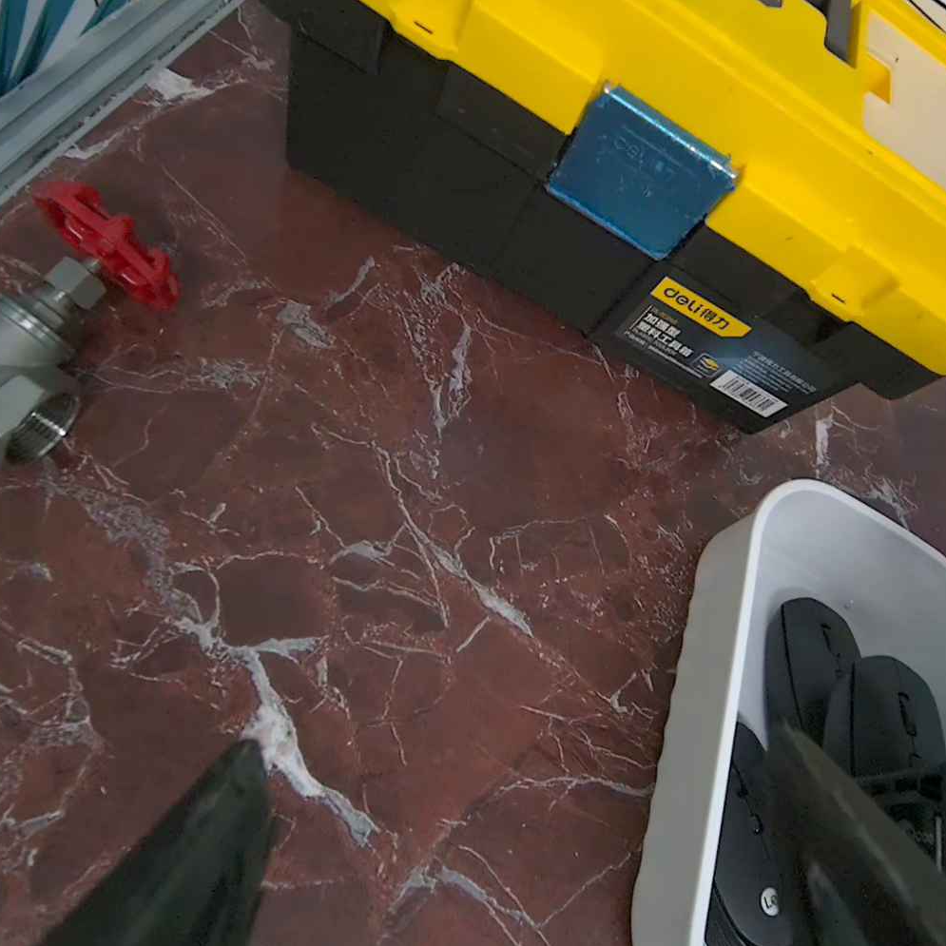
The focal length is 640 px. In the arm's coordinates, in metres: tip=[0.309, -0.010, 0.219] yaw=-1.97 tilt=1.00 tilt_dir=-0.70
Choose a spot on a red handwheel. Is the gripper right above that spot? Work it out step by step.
Red handwheel: pixel (109, 243)
Where the gripper would land: (305, 750)
Error right in the image ≈ -0.109 m
Error up in the image ≈ 0.171 m
Image right, in the arm's axes = (cos(yaw), sin(yaw)) = (cos(-1.97), sin(-1.97)) = (-0.389, -0.921)
Image up, in the arm's axes = (-sin(yaw), cos(yaw)) = (0.921, -0.389)
Move = error right × image right + error up × image up = -0.109 × (-0.389, -0.921) + 0.171 × (0.921, -0.389) = (0.200, 0.034) m
Goal = tip + move = (0.309, -0.010) + (0.200, 0.034) = (0.509, 0.024) m
Distance to move = √(0.200² + 0.034²) = 0.203 m
Lined up (within 0.02 m)? 0.203 ≥ 0.02, so no
